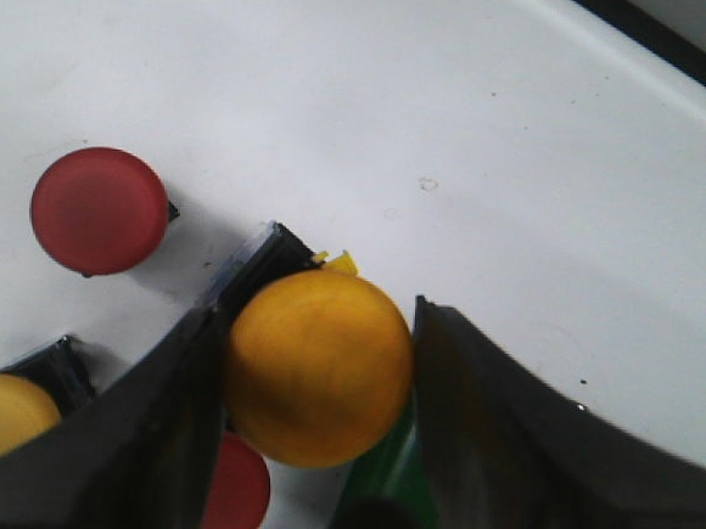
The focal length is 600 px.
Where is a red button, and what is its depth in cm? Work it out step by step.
Location: (99, 207)
Edge pixels: (99, 147), (99, 274)
Size in the image = 274 − 147 = 127 px
Real size ≈ 3.7 cm
Depth = focal length × real size ÷ size in the image = 600 × 3.7 ÷ 127 = 17.5 cm
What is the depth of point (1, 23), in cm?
24.0
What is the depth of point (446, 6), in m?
0.28
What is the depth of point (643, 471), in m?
0.07
